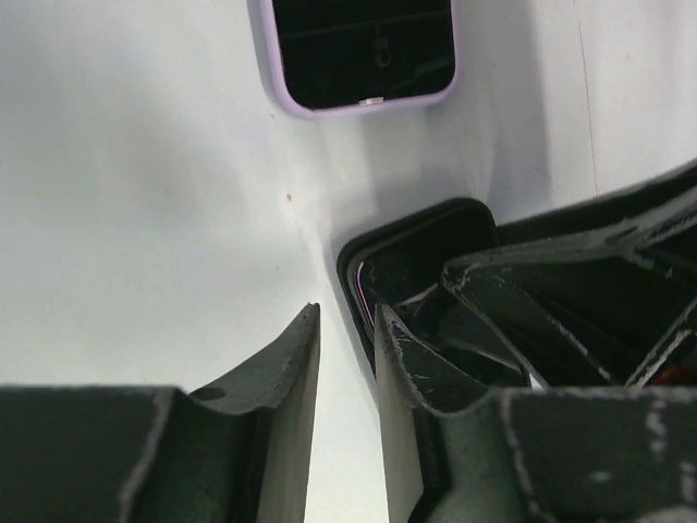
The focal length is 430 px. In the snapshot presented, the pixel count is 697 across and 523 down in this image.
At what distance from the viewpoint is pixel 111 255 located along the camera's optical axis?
15.9 centimetres

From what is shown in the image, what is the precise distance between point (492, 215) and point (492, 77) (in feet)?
0.201

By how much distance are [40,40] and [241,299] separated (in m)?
0.111

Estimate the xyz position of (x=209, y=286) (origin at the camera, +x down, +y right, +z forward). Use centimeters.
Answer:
(1.2, -5.7, 17.2)

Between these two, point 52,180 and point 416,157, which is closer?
point 52,180

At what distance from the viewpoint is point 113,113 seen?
15.0 cm

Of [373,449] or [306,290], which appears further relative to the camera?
[373,449]

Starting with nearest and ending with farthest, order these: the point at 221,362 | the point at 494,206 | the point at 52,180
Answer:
the point at 52,180
the point at 221,362
the point at 494,206

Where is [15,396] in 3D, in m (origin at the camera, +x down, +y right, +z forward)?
(0.011, -0.027, 0.034)

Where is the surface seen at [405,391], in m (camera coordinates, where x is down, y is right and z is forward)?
(0.024, 0.010, 0.076)

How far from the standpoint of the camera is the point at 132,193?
6.18 inches

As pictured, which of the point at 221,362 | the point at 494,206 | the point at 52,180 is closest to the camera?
the point at 52,180

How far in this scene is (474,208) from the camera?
0.617 ft

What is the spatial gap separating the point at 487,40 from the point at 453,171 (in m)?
0.057

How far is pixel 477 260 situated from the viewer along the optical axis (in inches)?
6.40

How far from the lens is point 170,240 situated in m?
0.164

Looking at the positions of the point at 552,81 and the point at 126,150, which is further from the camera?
the point at 552,81

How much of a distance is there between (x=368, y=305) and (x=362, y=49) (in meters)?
0.101

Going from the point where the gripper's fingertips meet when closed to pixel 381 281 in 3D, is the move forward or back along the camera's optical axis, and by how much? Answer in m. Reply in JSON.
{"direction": "forward", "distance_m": 0.033}

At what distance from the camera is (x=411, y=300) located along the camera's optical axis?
0.188m

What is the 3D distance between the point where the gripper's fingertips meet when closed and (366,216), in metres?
0.051

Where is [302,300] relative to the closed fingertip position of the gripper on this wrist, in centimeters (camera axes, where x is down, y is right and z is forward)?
(0.1, -2.0, 3.5)

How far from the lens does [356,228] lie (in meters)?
0.184

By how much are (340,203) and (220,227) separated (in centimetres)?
5.0

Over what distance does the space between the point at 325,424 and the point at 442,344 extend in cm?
6.7

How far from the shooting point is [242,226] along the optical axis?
6.72 inches

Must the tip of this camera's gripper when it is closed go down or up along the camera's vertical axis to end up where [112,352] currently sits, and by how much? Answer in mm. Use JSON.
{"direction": "down", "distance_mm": 20}
